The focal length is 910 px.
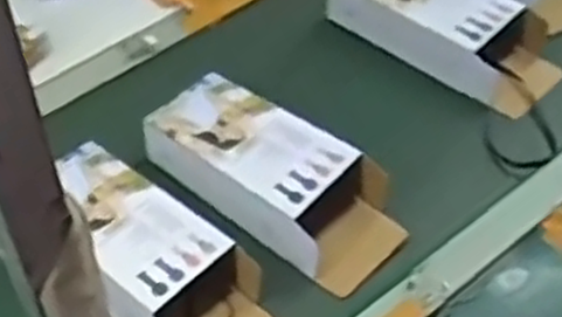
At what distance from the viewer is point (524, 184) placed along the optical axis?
91.4cm

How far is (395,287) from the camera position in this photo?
0.790m

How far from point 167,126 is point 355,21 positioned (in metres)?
0.264

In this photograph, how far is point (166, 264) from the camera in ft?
2.460

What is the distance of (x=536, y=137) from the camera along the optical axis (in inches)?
36.09

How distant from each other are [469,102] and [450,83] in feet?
0.096

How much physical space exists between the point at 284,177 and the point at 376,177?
8.7cm

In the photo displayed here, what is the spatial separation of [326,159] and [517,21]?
0.298 meters

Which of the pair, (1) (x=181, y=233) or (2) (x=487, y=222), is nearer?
(1) (x=181, y=233)

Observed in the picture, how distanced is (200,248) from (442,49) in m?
0.351

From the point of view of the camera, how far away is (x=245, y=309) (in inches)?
30.31

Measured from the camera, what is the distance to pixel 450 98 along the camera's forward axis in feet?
3.146

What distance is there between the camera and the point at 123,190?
0.811 meters

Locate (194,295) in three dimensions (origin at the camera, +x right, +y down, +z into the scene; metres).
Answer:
(-0.075, 0.119, 0.781)

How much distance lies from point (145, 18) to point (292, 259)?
39.0cm

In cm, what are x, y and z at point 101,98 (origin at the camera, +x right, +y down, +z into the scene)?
(-20.0, -6.6, 100.9)

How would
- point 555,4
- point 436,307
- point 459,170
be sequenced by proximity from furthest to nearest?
point 555,4, point 459,170, point 436,307

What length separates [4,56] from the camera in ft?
1.089

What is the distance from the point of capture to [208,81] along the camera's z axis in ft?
3.005

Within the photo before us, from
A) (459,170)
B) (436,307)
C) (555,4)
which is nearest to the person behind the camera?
(436,307)

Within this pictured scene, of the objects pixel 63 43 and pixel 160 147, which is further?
pixel 63 43

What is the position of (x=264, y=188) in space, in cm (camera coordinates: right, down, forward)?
(-1.5, 2.7, 80.6)

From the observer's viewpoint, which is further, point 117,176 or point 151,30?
point 151,30
